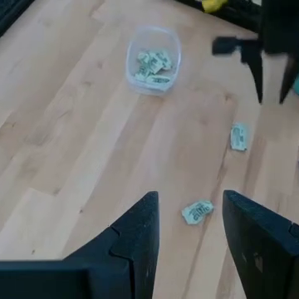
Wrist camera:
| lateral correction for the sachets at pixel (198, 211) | Right. |
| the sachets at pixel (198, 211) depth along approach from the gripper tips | 282 mm. |
